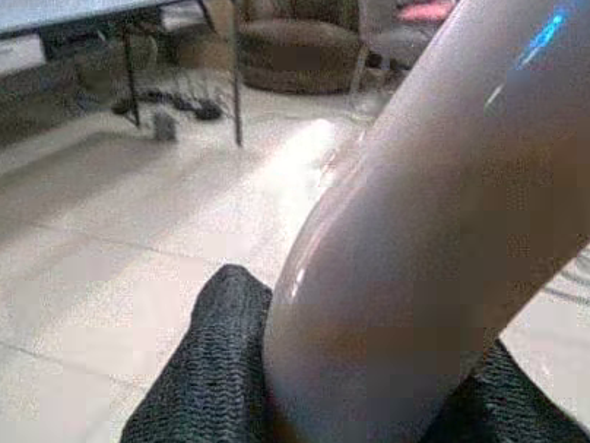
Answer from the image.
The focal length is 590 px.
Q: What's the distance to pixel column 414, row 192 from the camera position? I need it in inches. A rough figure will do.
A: 2 inches
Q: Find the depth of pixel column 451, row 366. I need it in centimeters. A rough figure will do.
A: 6 centimeters
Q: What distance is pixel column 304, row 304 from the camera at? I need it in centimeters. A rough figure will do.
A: 6 centimeters
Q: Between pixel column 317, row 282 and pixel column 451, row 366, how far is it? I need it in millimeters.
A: 16 millimeters
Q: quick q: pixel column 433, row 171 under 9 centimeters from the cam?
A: yes
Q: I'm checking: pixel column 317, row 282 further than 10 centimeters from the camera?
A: no
